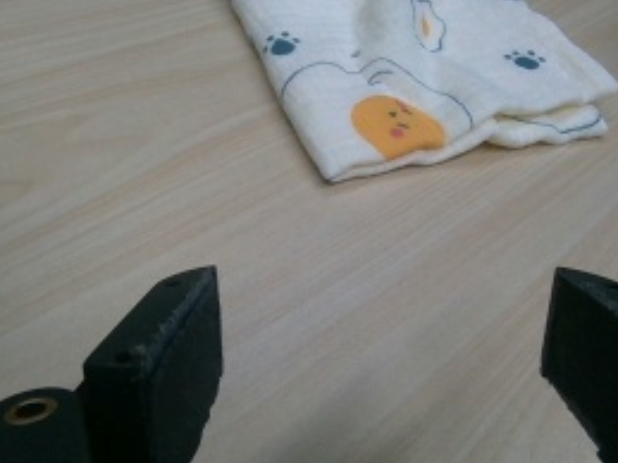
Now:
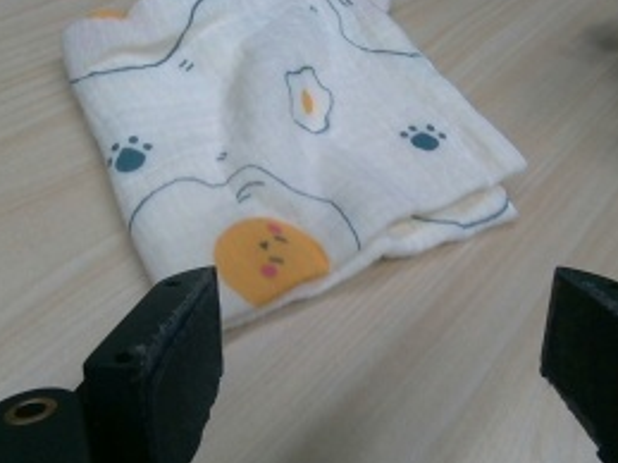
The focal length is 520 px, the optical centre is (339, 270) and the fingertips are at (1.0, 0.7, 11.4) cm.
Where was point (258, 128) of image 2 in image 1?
[388, 31]
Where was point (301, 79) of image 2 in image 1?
[422, 7]
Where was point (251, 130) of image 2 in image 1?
[382, 33]
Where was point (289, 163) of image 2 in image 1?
[413, 62]
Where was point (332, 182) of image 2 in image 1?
[449, 79]
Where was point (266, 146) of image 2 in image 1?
[394, 45]
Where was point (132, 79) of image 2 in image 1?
out of view
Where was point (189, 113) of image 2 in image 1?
[328, 23]
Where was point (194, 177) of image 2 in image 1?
[334, 63]
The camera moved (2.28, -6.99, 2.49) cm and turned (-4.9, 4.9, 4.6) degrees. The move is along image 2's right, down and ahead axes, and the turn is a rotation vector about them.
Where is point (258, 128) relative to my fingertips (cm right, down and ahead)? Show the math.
Same point in image 1: (388, 31)
Lens distortion: small
Without the rotation = (388, 31) rotated by (4.9, -4.9, -4.6) degrees = (323, -26)
Disparity in y = -26 - 128 = -154 px
Pixels from centre = -26 - 270 = -296 px
Depth = (focal length × move down - pixels from centre × move ahead) / disparity = (520 × (-6.99) - (-296) × 2.49) / (-154) = (-3634.8 - (-737.04)) / (-154) = -2897.76 / (-154) = 18.8 cm
Right of the camera = (x - centre x) × depth / focal length = (258 - 339) × 18.8 / 520 = -2.9 cm
Down from the camera = (y - centre y) × depth / focal length = (128 - 270) × 18.8 / 520 = -5.1 cm
Offset = (right, down, depth) - fingertips = (-2.9, -5.1, 18.8) - (1.0, 0.7, 11.4) = (-3.9, -5.8, 7.4) cm
Is that point where the fingertips would close? no
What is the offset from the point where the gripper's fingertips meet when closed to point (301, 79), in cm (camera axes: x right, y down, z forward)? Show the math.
Same point in image 1: (422, 7)
Lens distortion: small
Without the rotation = (422, 7) rotated by (4.9, -4.9, -4.6) degrees = (356, -53)
Disparity in y = -53 - 79 = -132 px
Pixels from centre = -53 - 270 = -323 px
Depth = (focal length × move down - pixels from centre × move ahead) / disparity = (520 × (-6.99) - (-323) × 2.49) / (-132) = (-3634.8 - (-804.27)) / (-132) = -2830.53 / (-132) = 21.4 cm
Right of the camera = (x - centre x) × depth / focal length = (301 - 339) × 21.4 / 520 = -1.6 cm
Down from the camera = (y - centre y) × depth / focal length = (79 - 270) × 21.4 / 520 = -7.9 cm
Offset = (right, down, depth) - fingertips = (-1.6, -7.9, 21.4) - (1.0, 0.7, 11.4) = (-2.6, -8.6, 10.0) cm
Is that point where the fingertips would close? no
